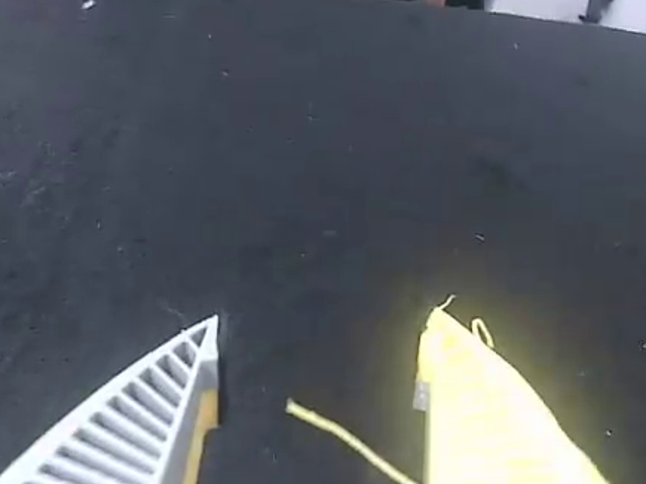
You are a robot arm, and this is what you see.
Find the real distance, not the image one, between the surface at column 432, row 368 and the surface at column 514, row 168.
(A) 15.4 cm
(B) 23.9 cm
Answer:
(B)
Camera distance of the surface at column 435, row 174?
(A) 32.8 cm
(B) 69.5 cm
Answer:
(A)
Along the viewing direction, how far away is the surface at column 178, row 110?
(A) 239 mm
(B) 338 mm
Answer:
(B)
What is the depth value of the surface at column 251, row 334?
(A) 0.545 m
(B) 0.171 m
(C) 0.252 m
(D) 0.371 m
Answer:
(C)
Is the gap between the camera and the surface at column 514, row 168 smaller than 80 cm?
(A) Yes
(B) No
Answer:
(A)
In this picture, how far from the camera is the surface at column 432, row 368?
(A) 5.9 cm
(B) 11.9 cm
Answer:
(B)
